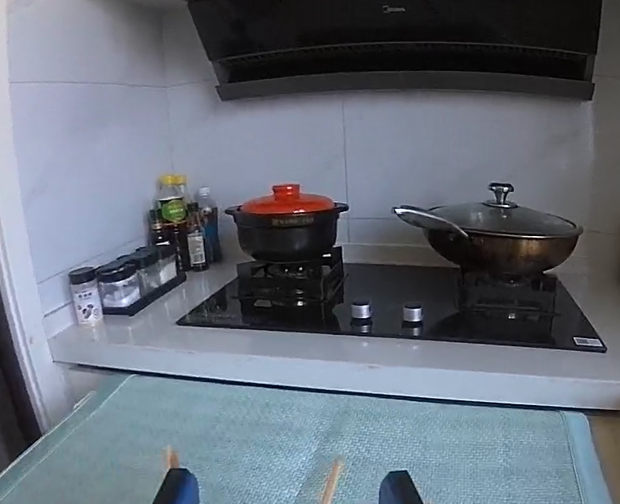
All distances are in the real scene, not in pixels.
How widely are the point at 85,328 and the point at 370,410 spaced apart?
1.888 feet

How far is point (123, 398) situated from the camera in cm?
71.9

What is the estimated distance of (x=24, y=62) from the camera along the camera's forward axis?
0.769m

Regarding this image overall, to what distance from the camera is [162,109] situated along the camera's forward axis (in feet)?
4.142

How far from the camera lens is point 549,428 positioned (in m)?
0.580

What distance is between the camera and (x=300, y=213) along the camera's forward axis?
92.5 centimetres

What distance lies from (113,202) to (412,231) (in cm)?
72.2

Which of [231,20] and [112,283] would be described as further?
[231,20]

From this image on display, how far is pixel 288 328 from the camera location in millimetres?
827

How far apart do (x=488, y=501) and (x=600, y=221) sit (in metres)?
0.873

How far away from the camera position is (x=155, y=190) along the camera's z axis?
4.072 ft

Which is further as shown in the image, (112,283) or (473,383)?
(112,283)

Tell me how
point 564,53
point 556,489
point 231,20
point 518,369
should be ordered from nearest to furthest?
point 556,489 < point 518,369 < point 564,53 < point 231,20

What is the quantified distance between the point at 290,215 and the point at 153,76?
0.626 metres

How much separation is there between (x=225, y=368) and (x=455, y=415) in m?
0.359

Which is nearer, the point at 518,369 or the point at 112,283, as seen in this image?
the point at 518,369

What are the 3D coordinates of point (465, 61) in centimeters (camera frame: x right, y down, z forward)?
(34.4, -43.6, 100.1)

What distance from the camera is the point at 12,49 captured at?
73.4 centimetres

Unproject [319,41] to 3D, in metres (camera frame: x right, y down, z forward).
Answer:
(0.026, -0.472, 1.022)

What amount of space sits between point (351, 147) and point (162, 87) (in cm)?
54.0

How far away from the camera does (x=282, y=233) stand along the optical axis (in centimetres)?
94.1

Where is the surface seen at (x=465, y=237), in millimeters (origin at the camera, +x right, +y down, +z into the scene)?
(256, -31, 784)

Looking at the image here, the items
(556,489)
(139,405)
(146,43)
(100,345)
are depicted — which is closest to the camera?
(556,489)
